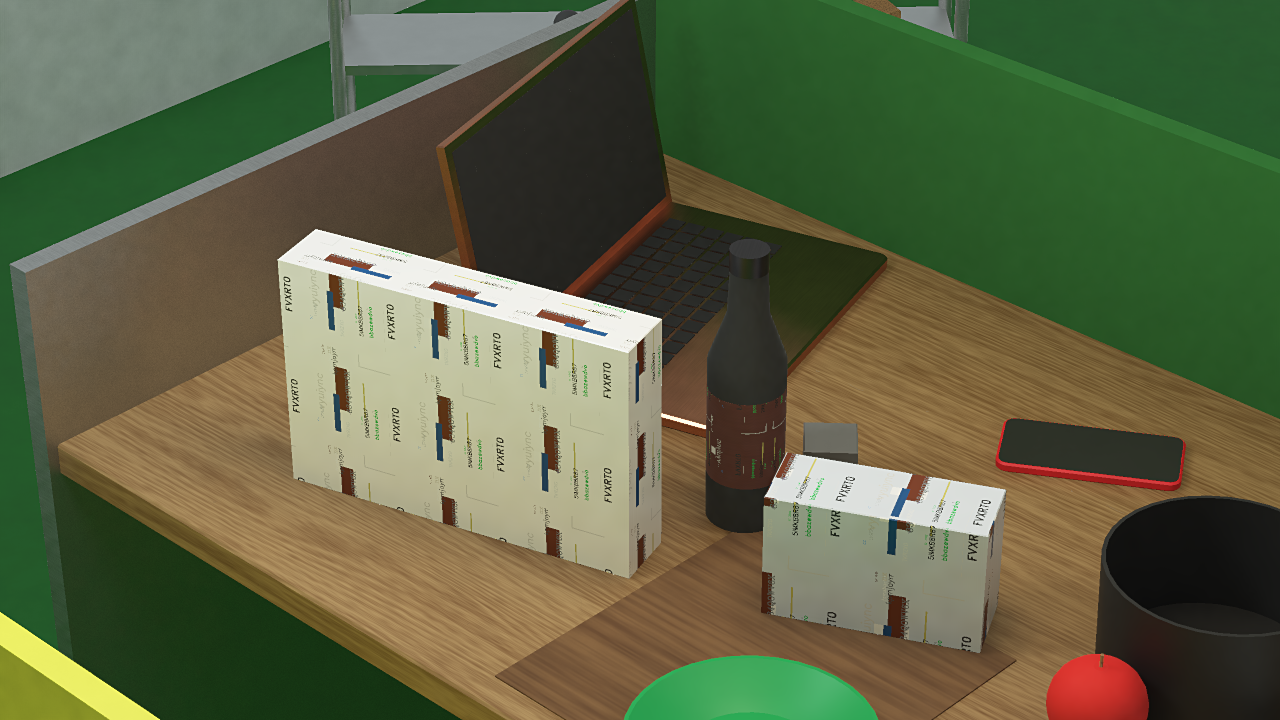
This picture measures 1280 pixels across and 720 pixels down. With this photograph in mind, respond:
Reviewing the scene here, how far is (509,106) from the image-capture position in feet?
8.06

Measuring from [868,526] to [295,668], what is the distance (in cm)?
76.8

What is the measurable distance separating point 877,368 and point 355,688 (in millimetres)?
623

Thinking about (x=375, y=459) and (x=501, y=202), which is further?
(x=501, y=202)

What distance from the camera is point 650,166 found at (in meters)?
2.67

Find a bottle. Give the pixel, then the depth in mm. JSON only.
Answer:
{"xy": [745, 396], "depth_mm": 2214}

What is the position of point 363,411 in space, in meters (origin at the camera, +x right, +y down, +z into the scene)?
(-0.210, 0.039, 2.274)

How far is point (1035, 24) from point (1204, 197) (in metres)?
2.89

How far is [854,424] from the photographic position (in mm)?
2333

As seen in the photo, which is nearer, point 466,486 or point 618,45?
point 466,486

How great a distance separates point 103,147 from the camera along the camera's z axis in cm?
482.7

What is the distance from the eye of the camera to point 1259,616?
2181 millimetres

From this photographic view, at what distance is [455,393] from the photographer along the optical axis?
2.22 m

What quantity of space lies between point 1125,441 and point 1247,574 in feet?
0.74

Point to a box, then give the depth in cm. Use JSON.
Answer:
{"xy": [882, 551], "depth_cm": 212.8}

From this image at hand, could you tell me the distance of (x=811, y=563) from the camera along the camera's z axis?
215.3 centimetres

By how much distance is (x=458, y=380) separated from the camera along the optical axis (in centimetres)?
221.4

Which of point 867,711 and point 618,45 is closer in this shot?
point 867,711

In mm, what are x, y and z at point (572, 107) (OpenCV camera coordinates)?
(-57, -215, 2544)
